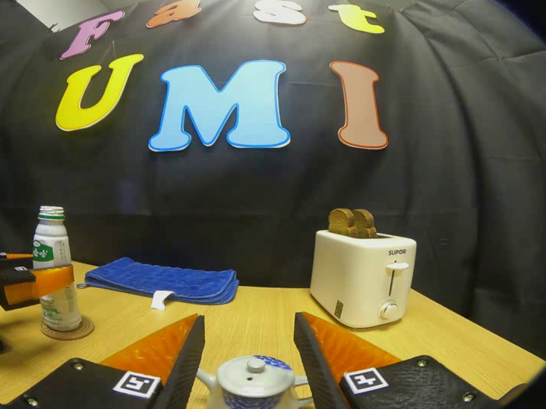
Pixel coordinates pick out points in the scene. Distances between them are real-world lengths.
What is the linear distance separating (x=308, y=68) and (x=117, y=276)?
800mm

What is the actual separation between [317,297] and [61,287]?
0.458 metres

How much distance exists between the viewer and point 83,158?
1.728 feet

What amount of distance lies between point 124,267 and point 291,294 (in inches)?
16.77

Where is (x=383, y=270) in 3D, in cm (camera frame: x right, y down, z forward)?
(17.0, 10.9, 32.2)

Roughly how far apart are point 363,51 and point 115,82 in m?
0.801

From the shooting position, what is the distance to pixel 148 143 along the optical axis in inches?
21.49

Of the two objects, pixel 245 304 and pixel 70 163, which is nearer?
pixel 245 304

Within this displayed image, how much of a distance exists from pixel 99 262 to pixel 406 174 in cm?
93.5

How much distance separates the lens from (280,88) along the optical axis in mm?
577

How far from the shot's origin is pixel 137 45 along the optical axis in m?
0.564

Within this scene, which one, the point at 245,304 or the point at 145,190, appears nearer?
the point at 245,304

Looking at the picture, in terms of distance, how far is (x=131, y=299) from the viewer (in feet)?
1.279

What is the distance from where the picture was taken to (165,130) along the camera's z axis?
54.9 cm

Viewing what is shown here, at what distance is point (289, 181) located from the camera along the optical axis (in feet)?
1.888

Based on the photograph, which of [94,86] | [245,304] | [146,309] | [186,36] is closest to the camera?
[146,309]

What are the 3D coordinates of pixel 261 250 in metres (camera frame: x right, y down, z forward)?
(-0.027, 0.127, 0.583)

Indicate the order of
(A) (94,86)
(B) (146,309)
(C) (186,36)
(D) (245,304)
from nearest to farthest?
1. (B) (146,309)
2. (D) (245,304)
3. (A) (94,86)
4. (C) (186,36)

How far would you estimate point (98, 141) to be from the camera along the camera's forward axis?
0.530 metres

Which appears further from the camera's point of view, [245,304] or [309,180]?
[309,180]

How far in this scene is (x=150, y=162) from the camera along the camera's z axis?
1.803 feet

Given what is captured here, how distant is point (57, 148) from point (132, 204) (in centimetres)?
37.8

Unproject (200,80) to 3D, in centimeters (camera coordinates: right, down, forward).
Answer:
(-18.9, -39.6, 56.5)
